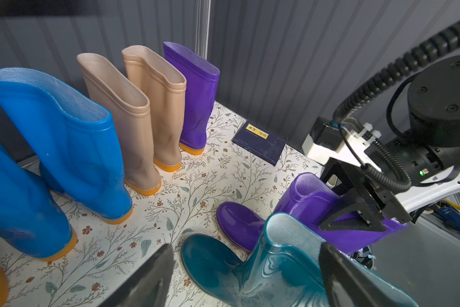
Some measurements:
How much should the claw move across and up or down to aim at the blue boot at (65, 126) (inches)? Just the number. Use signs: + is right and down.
-9.4, -0.6
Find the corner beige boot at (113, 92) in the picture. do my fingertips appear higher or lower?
lower
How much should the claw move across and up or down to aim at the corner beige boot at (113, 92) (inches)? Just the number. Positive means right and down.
-7.7, -1.9
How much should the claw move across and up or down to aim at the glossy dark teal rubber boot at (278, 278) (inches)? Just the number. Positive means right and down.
+1.5, +4.8
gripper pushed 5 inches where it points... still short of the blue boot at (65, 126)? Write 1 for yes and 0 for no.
1
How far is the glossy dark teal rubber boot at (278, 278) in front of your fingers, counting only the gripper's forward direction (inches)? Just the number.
2.1
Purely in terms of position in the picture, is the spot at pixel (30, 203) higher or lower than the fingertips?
higher
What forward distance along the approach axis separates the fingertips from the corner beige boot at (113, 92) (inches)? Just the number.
8.0
